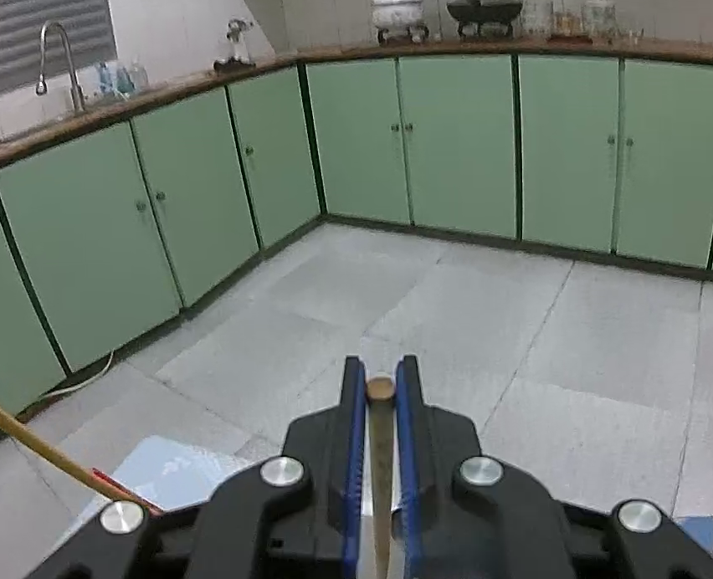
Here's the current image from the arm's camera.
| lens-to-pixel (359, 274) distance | 1.95 metres |
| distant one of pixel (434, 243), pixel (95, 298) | pixel (434, 243) |
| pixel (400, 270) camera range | 1.94 metres |
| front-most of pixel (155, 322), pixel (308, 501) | pixel (308, 501) |
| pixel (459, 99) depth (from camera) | 1.74 metres |
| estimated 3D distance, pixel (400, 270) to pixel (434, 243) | 0.24 metres |
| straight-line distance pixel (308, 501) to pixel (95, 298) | 1.65 metres |
